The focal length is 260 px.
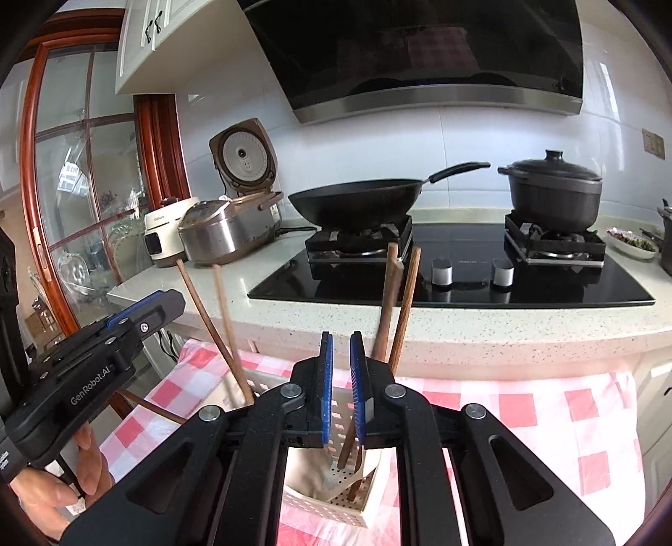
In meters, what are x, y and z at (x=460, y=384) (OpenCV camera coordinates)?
(0.174, 0.152, 0.317)

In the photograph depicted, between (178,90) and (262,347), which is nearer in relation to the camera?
(262,347)

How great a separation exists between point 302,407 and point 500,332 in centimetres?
29.1

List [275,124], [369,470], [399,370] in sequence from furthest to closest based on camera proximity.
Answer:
[275,124], [399,370], [369,470]

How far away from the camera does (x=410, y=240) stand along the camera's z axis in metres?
0.578

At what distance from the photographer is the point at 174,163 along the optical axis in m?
1.004

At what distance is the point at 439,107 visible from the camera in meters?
0.622

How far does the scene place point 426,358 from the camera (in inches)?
11.94

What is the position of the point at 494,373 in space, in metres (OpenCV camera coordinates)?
(0.214, 0.131, 0.292)

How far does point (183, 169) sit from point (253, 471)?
1397 millimetres

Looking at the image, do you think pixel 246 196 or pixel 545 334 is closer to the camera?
pixel 545 334

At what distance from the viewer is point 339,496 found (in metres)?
0.202

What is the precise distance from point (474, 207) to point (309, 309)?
0.641m

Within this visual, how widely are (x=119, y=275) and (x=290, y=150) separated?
3.071 ft

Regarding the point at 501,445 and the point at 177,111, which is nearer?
the point at 501,445

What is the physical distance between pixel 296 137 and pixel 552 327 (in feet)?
2.994

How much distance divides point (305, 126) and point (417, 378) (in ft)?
2.765

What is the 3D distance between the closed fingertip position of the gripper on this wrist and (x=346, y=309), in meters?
0.258

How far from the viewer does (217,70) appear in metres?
0.764

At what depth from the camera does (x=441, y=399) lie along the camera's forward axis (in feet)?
1.002

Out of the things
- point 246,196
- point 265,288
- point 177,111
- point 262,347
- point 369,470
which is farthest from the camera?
point 177,111

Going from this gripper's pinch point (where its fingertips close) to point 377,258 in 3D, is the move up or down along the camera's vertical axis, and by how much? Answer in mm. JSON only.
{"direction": "up", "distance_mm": 76}

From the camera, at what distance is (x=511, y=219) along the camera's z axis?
502 mm

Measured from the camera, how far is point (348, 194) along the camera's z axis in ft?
1.422

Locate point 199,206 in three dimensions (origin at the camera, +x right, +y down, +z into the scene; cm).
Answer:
(-40.0, -20.9, 65.7)

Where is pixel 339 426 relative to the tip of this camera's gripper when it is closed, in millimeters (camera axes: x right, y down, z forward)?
(1, 93, 71)

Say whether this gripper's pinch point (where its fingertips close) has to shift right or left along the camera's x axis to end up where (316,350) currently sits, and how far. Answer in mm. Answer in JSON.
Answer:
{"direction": "left", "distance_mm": 31}
